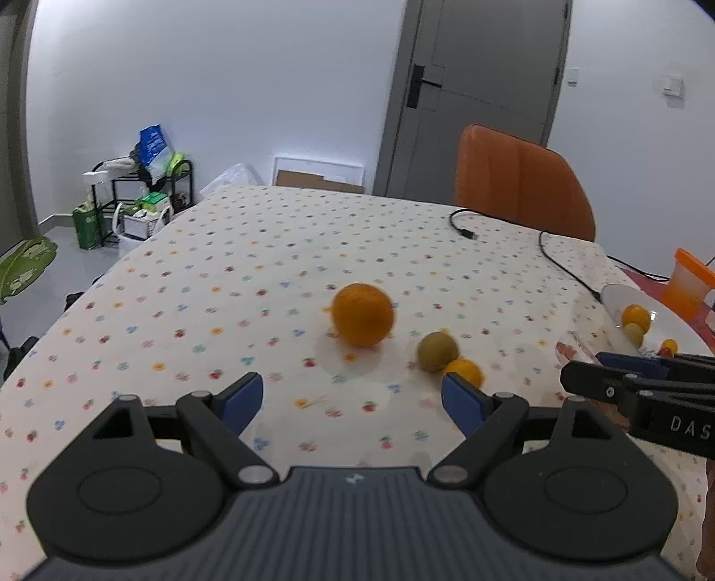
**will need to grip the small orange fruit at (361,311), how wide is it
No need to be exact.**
0.04 metres

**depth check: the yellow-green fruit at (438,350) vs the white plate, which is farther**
the white plate

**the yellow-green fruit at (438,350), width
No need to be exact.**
0.03 metres

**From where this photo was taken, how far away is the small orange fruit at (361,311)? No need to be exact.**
0.20 metres

